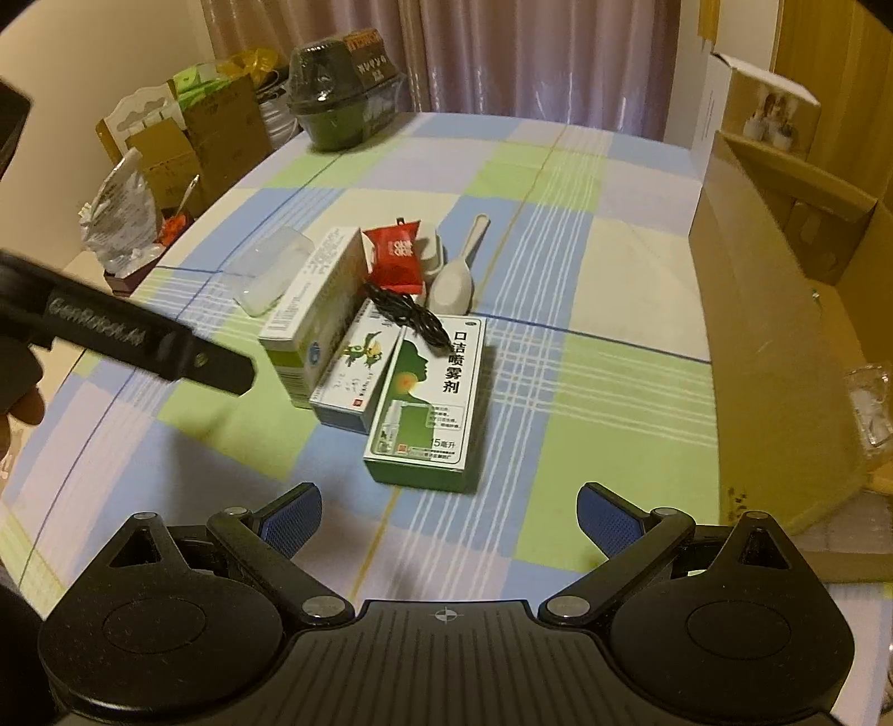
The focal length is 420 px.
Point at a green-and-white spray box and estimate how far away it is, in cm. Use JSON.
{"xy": [345, 394], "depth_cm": 25.3}
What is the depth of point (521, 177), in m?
0.444
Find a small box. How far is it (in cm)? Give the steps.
Position in the image: (419, 437)
Edges: (381, 394), (474, 405)
Apparent size = sqrt((474 - 381)**2 + (405 - 394)**2) = 94 px
True size ~ 5.5 cm
Depth = focal length * true size / apparent size = 420 * 5.5 / 94 = 24.6 cm
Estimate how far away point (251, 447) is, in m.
0.266
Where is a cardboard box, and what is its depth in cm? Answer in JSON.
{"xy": [733, 111], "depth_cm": 32.1}
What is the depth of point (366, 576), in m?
0.211
